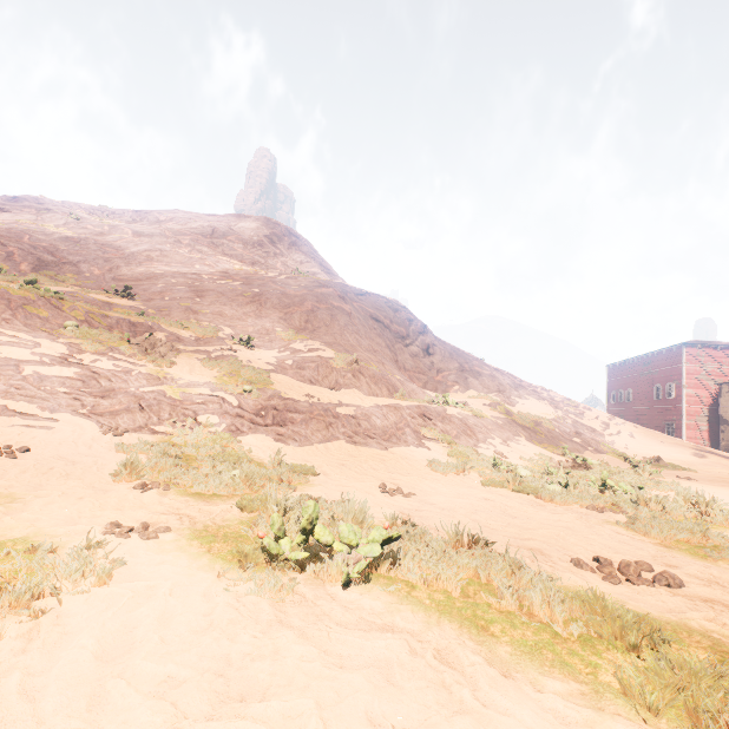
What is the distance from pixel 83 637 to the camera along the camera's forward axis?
1862 millimetres

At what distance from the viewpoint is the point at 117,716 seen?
4.83 feet

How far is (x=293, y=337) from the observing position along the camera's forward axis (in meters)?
16.5

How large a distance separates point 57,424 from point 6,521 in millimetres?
4031

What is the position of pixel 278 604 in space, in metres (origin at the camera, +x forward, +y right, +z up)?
(2.42, -0.55, -1.55)

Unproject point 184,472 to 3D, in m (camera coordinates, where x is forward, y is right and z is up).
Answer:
(5.47, -2.61, -1.57)

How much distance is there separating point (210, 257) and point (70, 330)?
18.3m

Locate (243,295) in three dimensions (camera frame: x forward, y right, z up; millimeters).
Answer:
(19245, -6155, 3500)

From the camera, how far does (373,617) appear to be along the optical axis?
2.37m

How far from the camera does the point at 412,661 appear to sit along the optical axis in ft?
6.45

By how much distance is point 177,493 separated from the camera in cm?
471

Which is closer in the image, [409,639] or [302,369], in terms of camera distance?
[409,639]

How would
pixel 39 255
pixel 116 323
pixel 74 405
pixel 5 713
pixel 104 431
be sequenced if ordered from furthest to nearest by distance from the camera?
pixel 39 255, pixel 116 323, pixel 74 405, pixel 104 431, pixel 5 713

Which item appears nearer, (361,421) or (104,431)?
(104,431)

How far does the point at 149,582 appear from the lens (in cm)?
248

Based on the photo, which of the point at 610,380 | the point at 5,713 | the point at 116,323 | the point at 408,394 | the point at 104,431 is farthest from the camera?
the point at 610,380

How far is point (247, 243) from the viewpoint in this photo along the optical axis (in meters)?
33.6

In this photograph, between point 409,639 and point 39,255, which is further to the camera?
point 39,255

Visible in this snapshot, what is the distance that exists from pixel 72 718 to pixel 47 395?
768 cm

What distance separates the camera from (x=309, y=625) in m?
2.20

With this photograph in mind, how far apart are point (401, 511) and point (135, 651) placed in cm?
365

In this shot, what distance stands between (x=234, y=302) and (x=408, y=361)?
11.5 meters

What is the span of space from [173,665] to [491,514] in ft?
14.9
